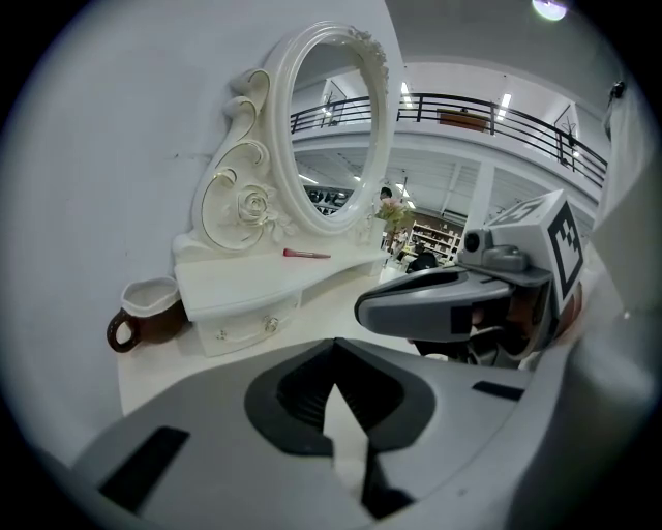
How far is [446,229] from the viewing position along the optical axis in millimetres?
3539

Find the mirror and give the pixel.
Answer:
(331, 146)

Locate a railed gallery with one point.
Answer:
[487,114]

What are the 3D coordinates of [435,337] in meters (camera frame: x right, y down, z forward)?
(0.055, 0.038, 0.069)

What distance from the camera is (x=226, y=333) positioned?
160 mm

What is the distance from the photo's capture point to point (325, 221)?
16.22 inches

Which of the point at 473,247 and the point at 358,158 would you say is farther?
the point at 358,158

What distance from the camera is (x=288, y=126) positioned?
0.218 metres

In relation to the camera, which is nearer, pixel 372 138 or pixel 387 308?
pixel 387 308

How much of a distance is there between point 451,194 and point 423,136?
218.3 cm

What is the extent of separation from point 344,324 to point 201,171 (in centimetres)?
37.9

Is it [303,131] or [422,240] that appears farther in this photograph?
[422,240]

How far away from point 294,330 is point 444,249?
14.661 feet

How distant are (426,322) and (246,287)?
0.195 meters

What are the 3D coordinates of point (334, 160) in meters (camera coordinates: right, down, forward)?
(0.064, -2.285, 3.041)

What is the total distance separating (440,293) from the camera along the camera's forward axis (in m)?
0.070

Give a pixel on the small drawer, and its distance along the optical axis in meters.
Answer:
(243, 329), 0.178 meters

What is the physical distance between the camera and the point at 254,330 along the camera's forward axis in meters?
0.193

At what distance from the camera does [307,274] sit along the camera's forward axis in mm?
267

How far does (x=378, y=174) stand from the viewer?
59.8 cm
